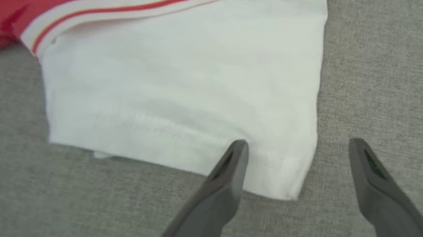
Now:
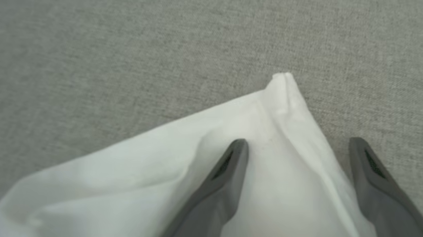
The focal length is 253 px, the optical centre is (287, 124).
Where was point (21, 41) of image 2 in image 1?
out of view
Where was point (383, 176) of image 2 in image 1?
on the gripper
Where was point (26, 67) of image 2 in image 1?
out of view
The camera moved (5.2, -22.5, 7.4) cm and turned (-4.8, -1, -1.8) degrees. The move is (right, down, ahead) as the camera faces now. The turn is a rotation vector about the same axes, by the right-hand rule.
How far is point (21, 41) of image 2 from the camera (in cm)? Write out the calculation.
Same point in image 1: out of view, so can't triangulate
Depth: about 11.4 cm
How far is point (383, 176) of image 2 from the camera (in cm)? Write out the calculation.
Same point in image 1: it moves with the camera, so can't triangulate
Depth: about 8.3 cm
